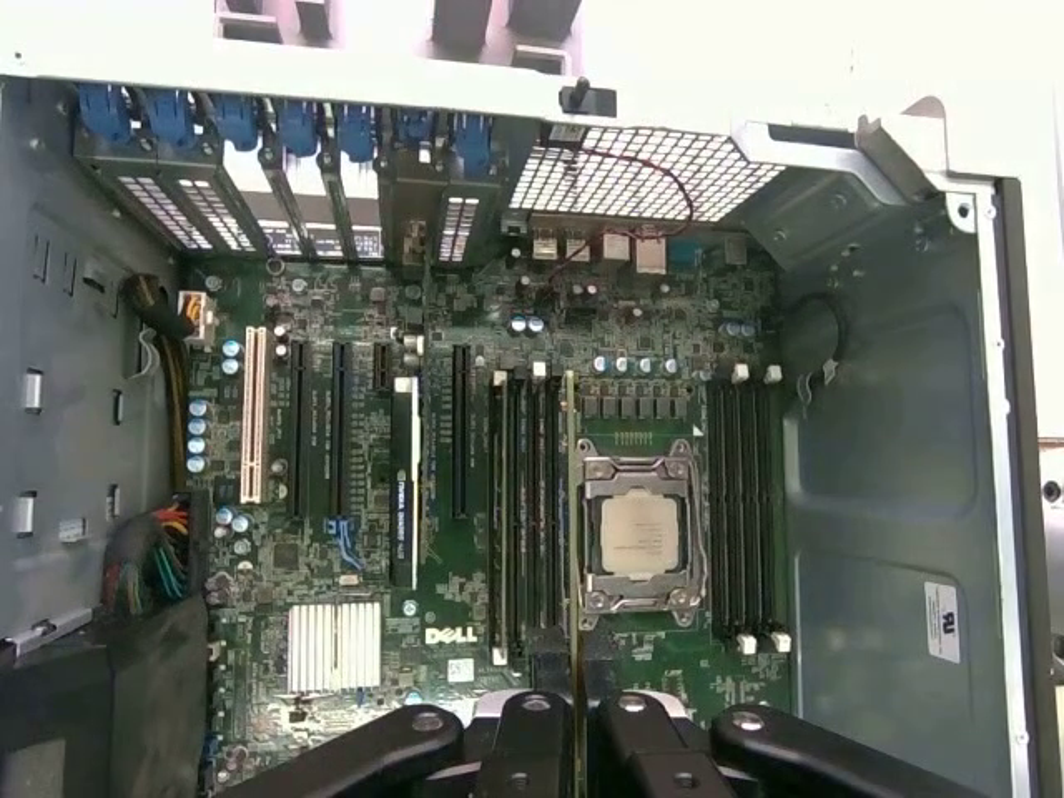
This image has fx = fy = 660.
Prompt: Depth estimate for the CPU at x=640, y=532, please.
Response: About 35.4 centimetres.

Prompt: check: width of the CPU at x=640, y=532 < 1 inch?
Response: no

